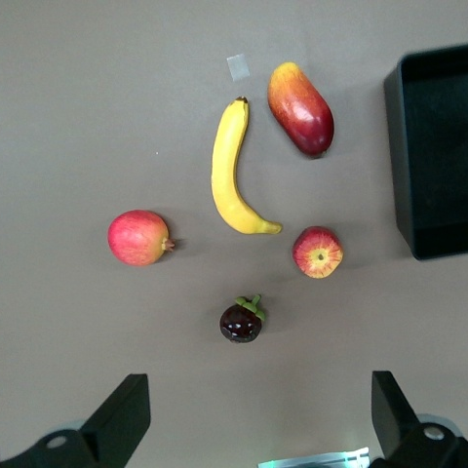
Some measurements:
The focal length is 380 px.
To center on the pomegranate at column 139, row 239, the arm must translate left.
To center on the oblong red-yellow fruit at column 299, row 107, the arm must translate right.
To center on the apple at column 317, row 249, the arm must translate right.
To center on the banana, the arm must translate left.
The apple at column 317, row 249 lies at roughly 50 cm from the camera.
